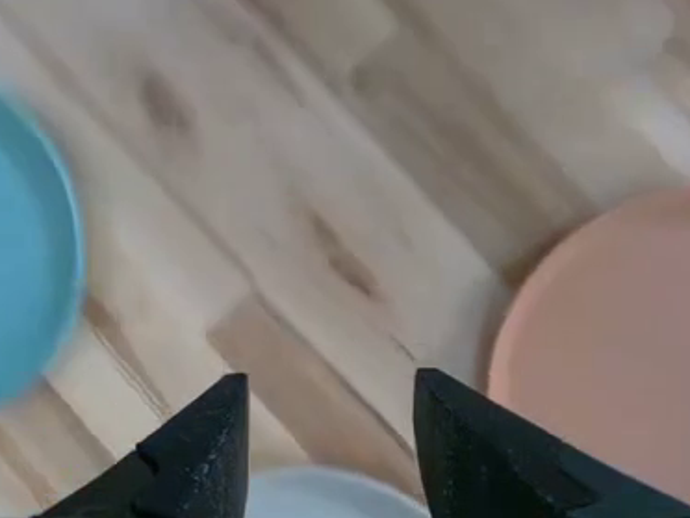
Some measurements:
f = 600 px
Does the end effector need a leftward or rightward shift to align with the pale pink plate at 676,355? Answer: Right
gripper pushed 21 centimetres where it points... still short of the pale pink plate at 676,355? Reply YES or NO. Answer: NO
